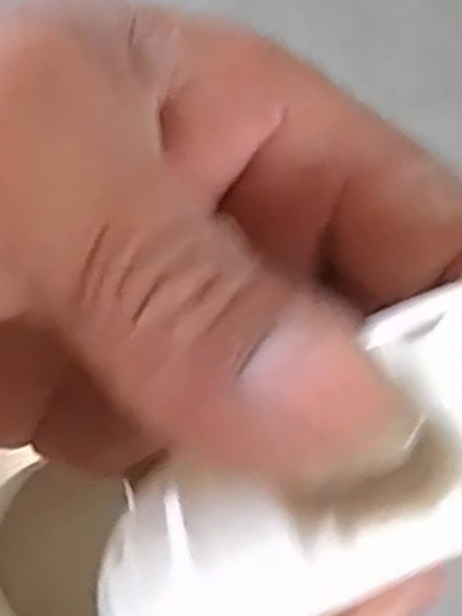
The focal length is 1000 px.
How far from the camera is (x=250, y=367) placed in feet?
0.359

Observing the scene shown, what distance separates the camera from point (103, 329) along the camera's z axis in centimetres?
11.2

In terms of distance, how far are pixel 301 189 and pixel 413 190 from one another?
0.049 feet

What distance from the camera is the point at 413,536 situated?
10.8 cm

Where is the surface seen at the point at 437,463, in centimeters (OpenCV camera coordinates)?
(2.2, 1.7, 10.8)

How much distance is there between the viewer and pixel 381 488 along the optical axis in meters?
0.109

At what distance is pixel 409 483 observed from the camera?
0.355 ft

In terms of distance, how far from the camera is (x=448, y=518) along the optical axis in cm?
10.7

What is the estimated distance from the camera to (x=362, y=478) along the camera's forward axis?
0.109 metres

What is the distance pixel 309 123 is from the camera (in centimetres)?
13.3

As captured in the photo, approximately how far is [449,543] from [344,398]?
1.9 centimetres

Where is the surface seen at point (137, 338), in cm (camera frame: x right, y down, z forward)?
(-1.0, 0.3, 11.1)

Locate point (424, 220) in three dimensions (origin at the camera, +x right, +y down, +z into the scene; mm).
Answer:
(26, -12, 135)

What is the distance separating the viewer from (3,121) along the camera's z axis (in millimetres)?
111
